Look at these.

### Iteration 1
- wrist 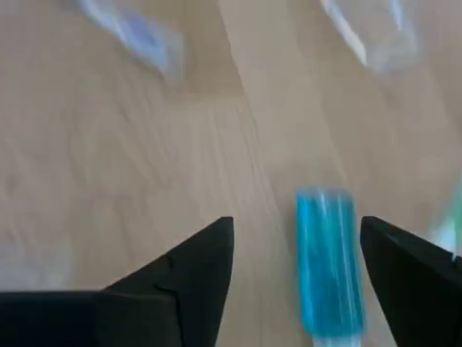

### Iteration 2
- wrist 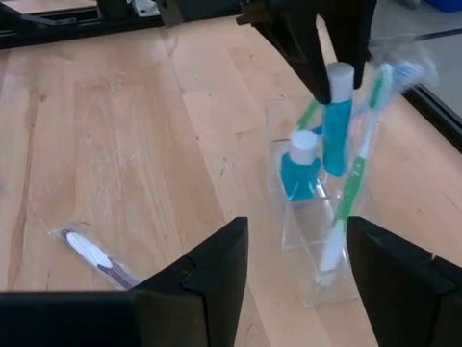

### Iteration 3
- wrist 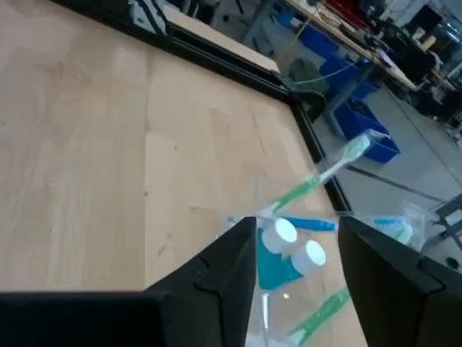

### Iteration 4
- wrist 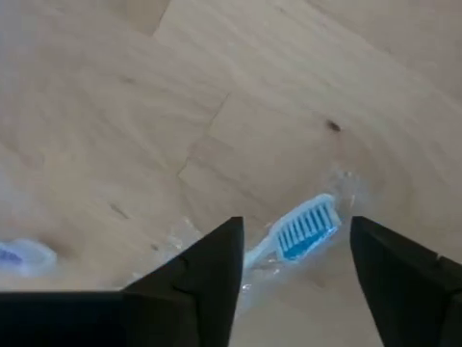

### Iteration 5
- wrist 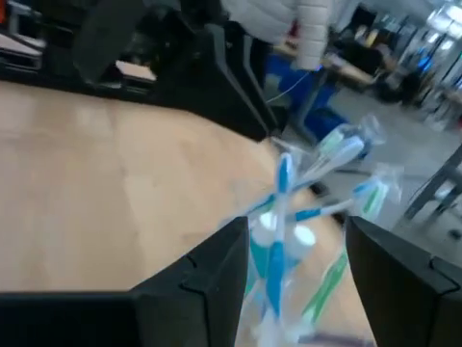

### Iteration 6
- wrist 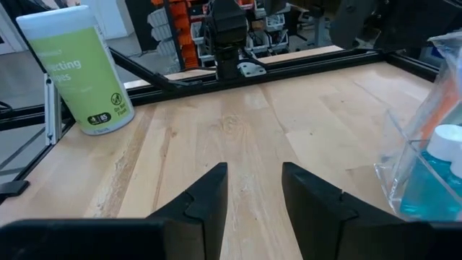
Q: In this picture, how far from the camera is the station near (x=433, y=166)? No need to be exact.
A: 175 mm
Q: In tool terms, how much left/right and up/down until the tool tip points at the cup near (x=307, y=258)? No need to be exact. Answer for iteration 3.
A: right: 21 mm, then down: 94 mm
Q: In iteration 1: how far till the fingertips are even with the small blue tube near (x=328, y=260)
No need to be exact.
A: 35 mm
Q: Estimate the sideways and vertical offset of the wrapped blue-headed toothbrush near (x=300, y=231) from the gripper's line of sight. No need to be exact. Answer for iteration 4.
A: right: 3 mm, then down: 10 mm
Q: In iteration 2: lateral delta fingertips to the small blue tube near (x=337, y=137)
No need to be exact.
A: right: 43 mm
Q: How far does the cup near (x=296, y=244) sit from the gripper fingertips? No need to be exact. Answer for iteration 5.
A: 159 mm
